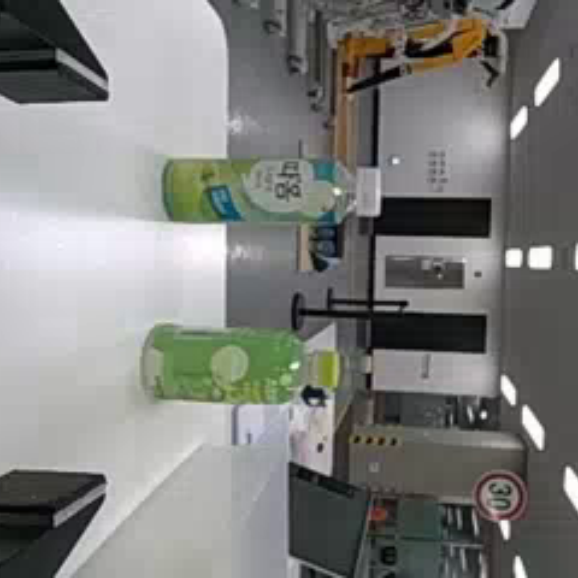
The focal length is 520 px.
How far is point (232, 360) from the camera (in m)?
0.406
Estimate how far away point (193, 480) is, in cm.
45.4
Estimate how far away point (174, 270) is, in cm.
45.9
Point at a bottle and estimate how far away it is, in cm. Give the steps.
Location: (215, 367)
Edge pixels: (143, 362), (340, 369)
Size in the image = √((340 − 143)² + (369 − 362)²) = 197 px
Actual size ≈ 15.6 cm
Depth = focal length × actual size / size in the image = 520 × 15.6 / 197 = 41.2 cm
